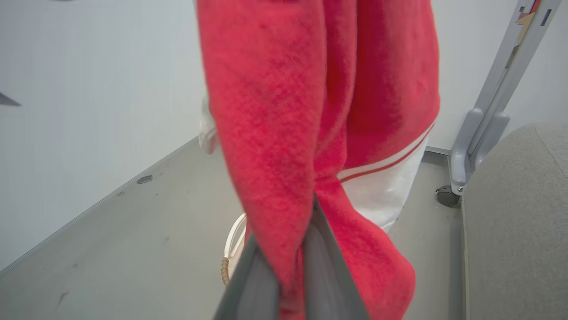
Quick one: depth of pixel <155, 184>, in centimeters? 83.4 centimeters or so.
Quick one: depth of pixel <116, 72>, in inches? 23.7 inches from the camera.
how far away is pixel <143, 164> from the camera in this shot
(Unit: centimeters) About 75.0 centimeters from the camera.
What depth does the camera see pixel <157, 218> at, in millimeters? I'd say 698 millimeters.
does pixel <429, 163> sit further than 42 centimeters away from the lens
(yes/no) Yes.
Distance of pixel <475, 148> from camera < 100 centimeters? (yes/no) Yes.
